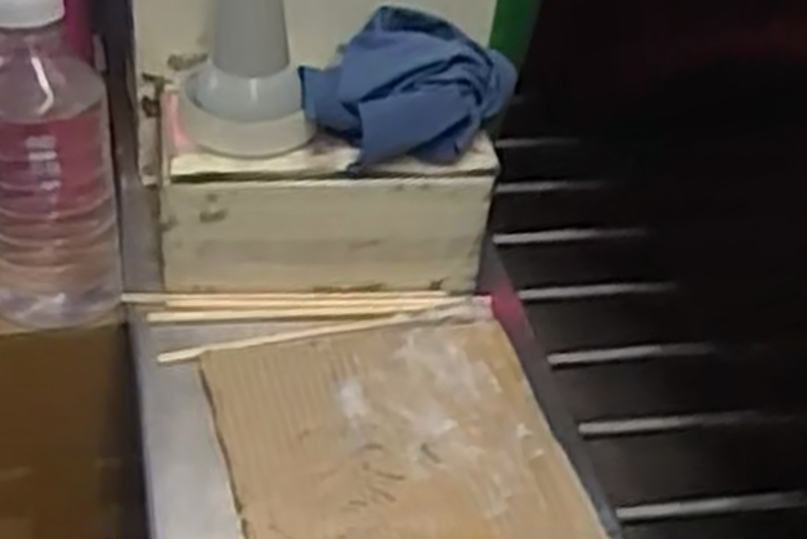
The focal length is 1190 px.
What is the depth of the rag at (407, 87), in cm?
68.7
